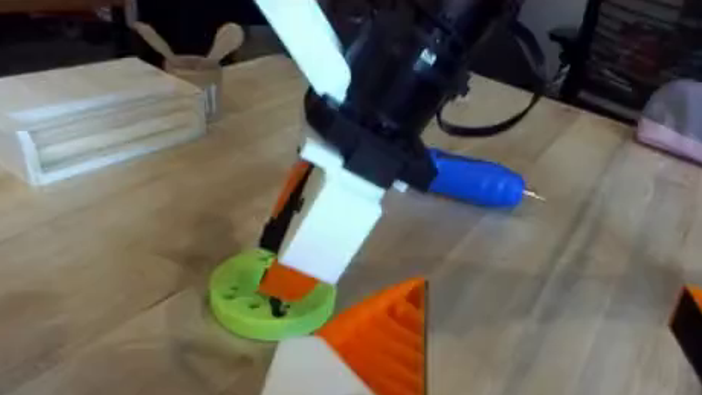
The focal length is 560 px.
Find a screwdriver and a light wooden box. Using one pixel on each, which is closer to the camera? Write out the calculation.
Screwdriver: at (469, 177), depth ≈ 56.3 cm
Light wooden box: at (81, 110), depth ≈ 50.6 cm
Compare the depths: 50.6 < 56.3
Answer: light wooden box
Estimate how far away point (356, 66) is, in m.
0.284
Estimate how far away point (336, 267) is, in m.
0.321
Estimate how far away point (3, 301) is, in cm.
37.1
